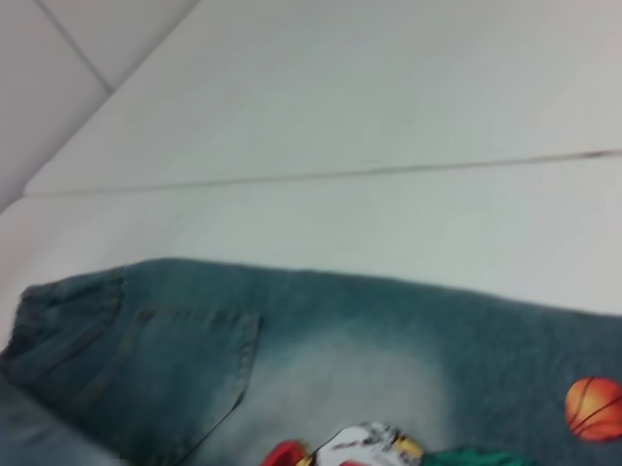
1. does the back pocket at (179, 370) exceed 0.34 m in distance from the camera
Yes
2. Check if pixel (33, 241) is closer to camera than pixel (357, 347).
No
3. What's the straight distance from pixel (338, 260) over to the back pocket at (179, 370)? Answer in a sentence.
As the crow flies, pixel (338, 260) to the back pocket at (179, 370) is 0.118 m.
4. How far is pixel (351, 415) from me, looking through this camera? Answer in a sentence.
Pixel (351, 415) lies at roughly 0.334 m from the camera.
